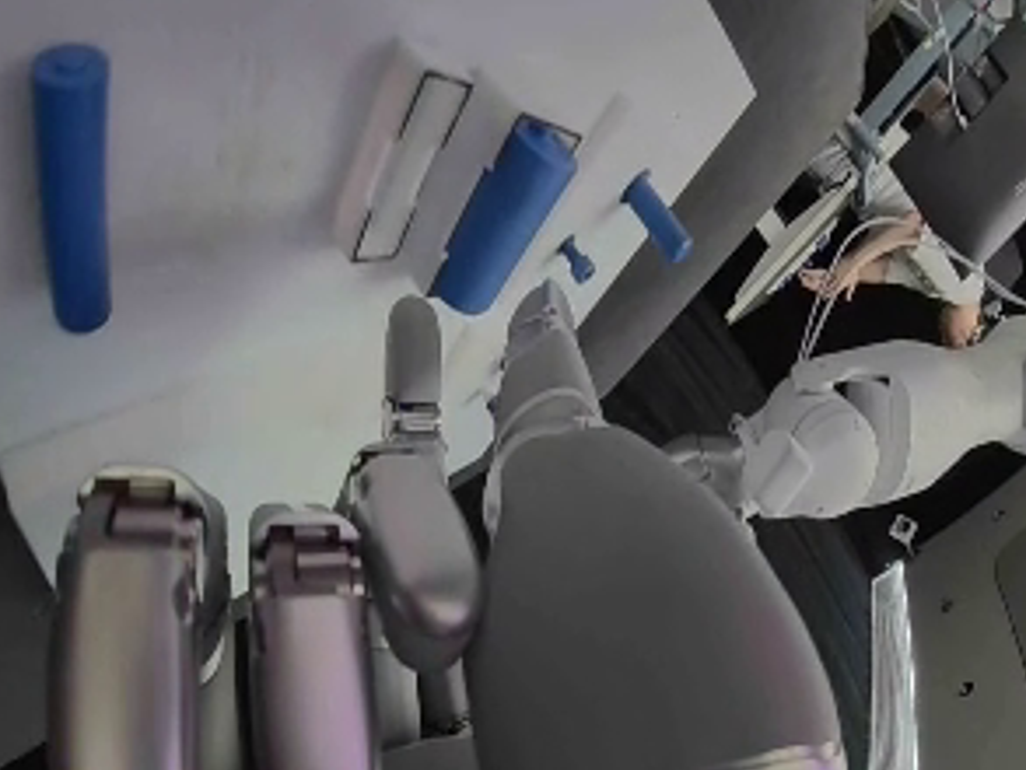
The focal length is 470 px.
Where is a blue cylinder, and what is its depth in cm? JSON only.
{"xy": [520, 194], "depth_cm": 14.4}
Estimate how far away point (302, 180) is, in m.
0.12
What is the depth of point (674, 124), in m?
0.23
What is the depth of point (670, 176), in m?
0.28
